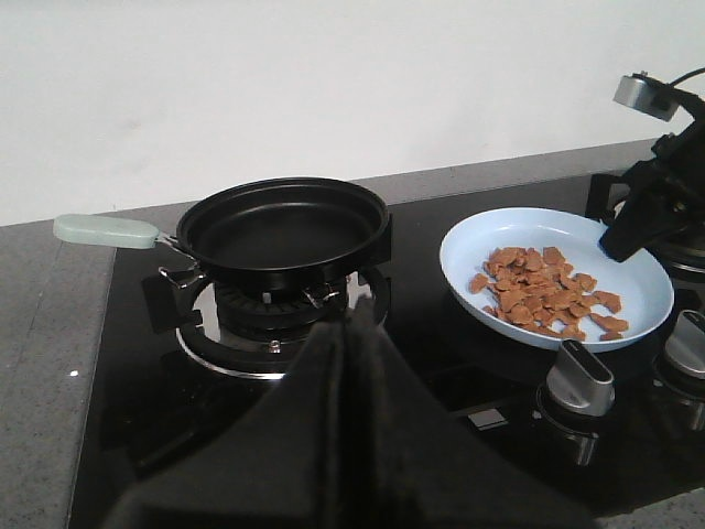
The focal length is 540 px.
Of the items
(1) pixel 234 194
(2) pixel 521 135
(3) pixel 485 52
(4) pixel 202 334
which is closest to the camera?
(4) pixel 202 334

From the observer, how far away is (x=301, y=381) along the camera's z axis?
0.298 ft

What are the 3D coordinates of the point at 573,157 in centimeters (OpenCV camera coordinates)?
(31.8, -12.0, 78.6)

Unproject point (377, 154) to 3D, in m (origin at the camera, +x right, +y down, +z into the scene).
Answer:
(0.032, -0.114, 0.725)

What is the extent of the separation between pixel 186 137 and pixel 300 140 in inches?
5.39

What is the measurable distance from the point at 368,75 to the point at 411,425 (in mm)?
635

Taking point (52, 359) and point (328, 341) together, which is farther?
point (52, 359)

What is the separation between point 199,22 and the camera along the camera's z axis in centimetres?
59.1

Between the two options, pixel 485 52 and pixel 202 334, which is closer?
pixel 202 334

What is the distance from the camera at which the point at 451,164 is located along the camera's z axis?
76.4 centimetres

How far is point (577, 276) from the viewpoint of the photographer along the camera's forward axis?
0.481m

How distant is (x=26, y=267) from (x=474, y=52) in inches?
22.45

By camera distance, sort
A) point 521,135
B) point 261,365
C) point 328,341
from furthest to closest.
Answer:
point 521,135 > point 261,365 > point 328,341

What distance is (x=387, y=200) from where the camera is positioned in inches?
26.43

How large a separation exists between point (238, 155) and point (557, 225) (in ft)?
1.255

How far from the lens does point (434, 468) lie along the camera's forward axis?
65 mm

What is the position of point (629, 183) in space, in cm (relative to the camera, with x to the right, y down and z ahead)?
(23.2, -4.8, 45.8)

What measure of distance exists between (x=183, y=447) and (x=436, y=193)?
1.463 feet

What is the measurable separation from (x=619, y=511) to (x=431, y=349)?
160 mm

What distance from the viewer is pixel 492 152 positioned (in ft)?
2.542

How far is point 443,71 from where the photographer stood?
2.274 ft

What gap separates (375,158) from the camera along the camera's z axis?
726 millimetres

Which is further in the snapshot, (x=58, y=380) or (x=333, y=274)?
(x=58, y=380)
